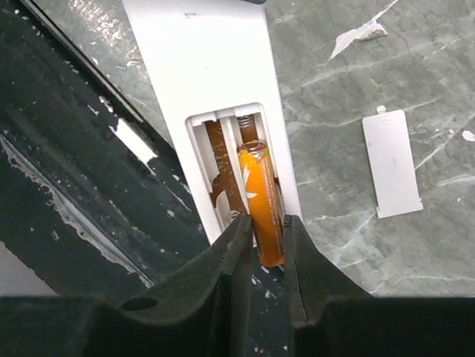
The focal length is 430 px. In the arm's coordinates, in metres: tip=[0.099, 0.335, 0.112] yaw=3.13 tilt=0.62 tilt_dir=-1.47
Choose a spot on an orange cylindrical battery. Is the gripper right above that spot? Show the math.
Orange cylindrical battery: pixel (260, 190)
Going straight down, the gripper lands at: (288, 155)
Error right in the picture ≈ -0.001 m
Error up in the picture ≈ 0.013 m (measured in the arm's xy plane; from this camera angle, the point appears below the landing spot)
Picture right, in the arm's axes = (cos(yaw), sin(yaw)) = (cos(3.13), sin(3.13)) = (-1.000, 0.012)
Picture up, in the arm's axes = (-sin(yaw), cos(yaw)) = (-0.012, -1.000)
Move = error right * picture right + error up * picture up = -0.001 * (-1.000, 0.012) + 0.013 * (-0.012, -1.000) = (0.001, -0.013) m
New position = tip + move = (0.099, 0.335) + (0.001, -0.013) = (0.100, 0.322) m
Distance to move = sqrt(0.001^2 + (-0.013)^2) = 0.013 m
Lined up (within 0.02 m)? 0.013 < 0.02, so yes
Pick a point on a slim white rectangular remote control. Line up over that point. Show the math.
Slim white rectangular remote control: pixel (193, 52)
Going straight down, the gripper lands at: (288, 155)
Error right in the picture ≈ -0.017 m
Error up in the picture ≈ 0.057 m
Picture right, in the arm's axes = (cos(yaw), sin(yaw)) = (cos(3.13), sin(3.13)) = (-1.000, 0.012)
Picture up, in the arm's axes = (-sin(yaw), cos(yaw)) = (-0.012, -1.000)
Move = error right * picture right + error up * picture up = -0.017 * (-1.000, 0.012) + 0.057 * (-0.012, -1.000) = (0.016, -0.057) m
New position = tip + move = (0.099, 0.335) + (0.016, -0.057) = (0.115, 0.278) m
Distance to move = sqrt(0.016^2 + (-0.057)^2) = 0.059 m
Lined up already (within 0.02 m)? 0.059 >= 0.02, so no
